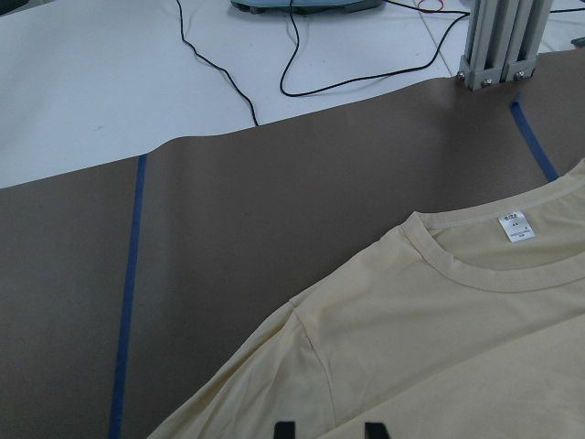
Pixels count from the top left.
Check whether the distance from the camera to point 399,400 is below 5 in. no
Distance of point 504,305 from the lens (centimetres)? 32.2 cm.
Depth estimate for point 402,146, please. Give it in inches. The depth is 16.7 in.
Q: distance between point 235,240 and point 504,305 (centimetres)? The distance is about 23.7 cm.
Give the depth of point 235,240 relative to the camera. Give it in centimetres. 40.7 cm from the camera.
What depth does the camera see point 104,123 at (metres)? It's roughly 0.714 m from the lens.
